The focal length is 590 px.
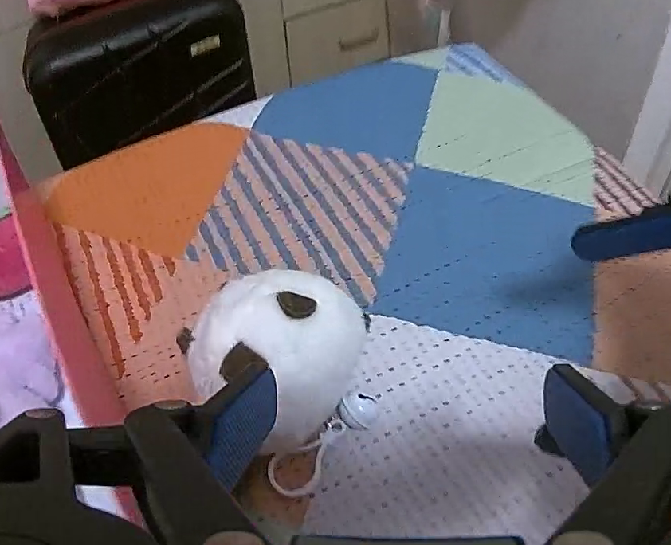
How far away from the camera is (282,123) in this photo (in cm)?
42.1

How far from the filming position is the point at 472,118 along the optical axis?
41.8 cm

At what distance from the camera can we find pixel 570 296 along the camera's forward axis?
318mm

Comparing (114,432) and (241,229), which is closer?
(114,432)

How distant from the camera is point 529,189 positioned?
37.2cm

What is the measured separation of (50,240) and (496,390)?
26.5 centimetres

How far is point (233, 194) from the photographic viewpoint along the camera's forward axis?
14.96 inches

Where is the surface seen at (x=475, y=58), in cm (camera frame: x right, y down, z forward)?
(11.6, -18.1, 47.2)

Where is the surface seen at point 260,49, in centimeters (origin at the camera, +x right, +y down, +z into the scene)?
(-16.4, -45.9, 116.9)

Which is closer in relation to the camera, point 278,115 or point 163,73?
point 278,115

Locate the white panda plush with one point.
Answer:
[279,356]

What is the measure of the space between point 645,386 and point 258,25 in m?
1.06

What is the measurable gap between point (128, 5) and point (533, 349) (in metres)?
0.79

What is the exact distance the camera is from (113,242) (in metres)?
0.36

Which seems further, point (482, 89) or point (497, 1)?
point (497, 1)

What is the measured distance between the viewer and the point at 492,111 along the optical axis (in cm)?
42.3

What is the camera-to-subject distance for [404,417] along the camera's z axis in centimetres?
28.3

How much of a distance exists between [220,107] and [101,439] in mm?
893
